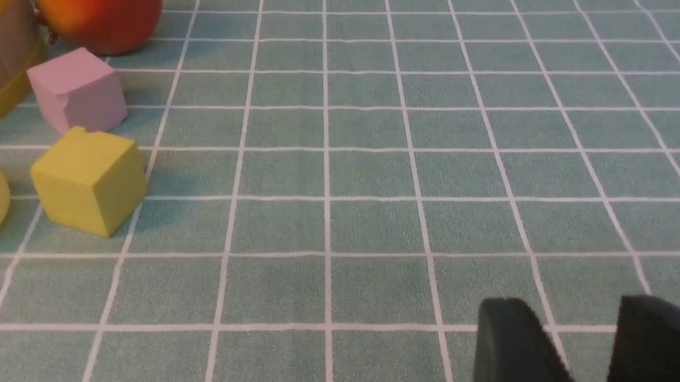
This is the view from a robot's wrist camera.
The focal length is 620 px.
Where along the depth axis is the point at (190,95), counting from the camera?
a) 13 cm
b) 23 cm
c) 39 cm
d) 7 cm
c) 39 cm
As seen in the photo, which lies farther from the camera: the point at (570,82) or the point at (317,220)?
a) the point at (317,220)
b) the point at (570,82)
b) the point at (570,82)
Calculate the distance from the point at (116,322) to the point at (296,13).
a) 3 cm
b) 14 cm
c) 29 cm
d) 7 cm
c) 29 cm
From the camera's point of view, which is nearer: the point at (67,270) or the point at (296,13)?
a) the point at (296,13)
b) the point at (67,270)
b) the point at (67,270)
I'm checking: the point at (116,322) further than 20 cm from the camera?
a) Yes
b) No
a) Yes
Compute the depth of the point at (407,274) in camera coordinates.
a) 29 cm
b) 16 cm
a) 29 cm
